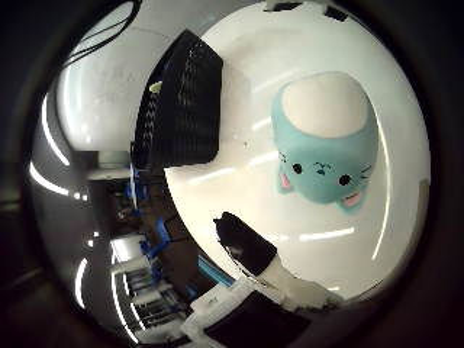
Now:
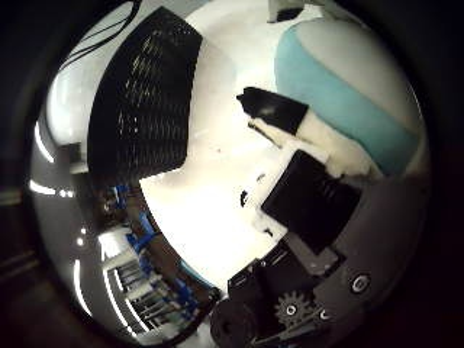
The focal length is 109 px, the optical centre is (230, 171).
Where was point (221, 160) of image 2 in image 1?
[246, 149]
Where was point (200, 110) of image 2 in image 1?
[229, 116]
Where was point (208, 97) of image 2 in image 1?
[234, 107]
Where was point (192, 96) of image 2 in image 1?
[220, 106]
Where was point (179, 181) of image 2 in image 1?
[209, 172]
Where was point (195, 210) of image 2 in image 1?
[222, 195]
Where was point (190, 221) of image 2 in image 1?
[217, 206]
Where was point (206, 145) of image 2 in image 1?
[234, 140]
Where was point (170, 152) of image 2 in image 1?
[207, 145]
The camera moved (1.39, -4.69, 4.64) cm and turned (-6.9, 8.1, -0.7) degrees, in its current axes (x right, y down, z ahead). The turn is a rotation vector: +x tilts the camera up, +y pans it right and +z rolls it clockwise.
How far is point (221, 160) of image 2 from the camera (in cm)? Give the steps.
In image 1: (246, 149)
Lens distortion: small
Corrected for the turn = (246, 149) rotated by (6.9, -8.1, 0.7) degrees = (231, 135)
Disparity in y = 135 - 160 = -25 px
Pixels from centre = 135 - 171 = -36 px
Depth = (focal length * move down - pixels from centre * move ahead) / disparity = (109 * (-4.69) - (-36) * 4.64) / (-25) = (-511.21 - (-167.04)) / (-25) = -344.17 / (-25) = 13.8 cm
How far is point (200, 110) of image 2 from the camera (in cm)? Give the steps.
In image 1: (229, 116)
Lens distortion: too large to triangulate
Depth by eye ~ 14.6 cm
